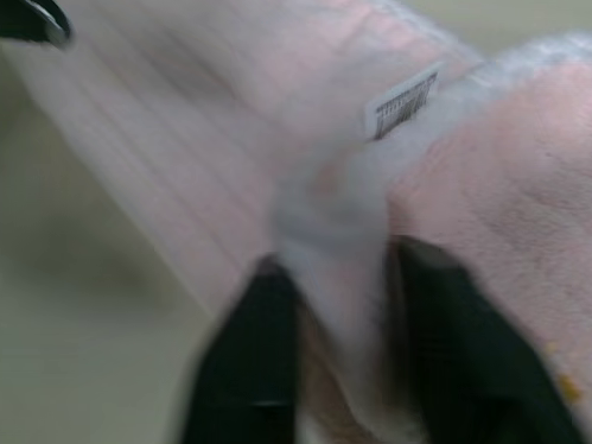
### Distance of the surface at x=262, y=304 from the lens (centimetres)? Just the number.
6.9

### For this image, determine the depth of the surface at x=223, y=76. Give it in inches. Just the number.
5.6

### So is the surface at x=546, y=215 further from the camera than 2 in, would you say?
Yep

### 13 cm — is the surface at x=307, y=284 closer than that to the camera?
Yep

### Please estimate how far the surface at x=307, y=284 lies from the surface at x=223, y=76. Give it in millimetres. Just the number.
87

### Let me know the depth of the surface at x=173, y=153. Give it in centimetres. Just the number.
13.0

